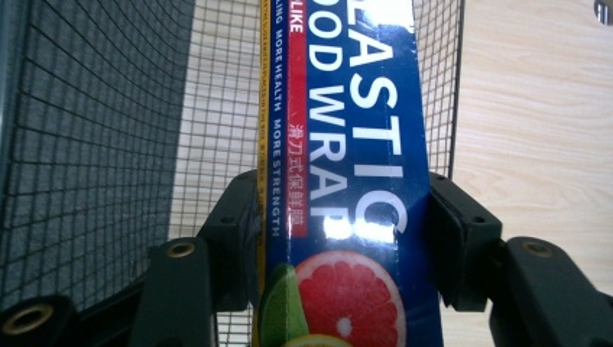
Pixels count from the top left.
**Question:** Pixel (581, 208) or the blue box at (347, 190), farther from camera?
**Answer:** pixel (581, 208)

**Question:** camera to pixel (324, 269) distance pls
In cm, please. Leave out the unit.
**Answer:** 7.8

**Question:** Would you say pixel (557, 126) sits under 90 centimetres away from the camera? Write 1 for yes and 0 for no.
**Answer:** 1

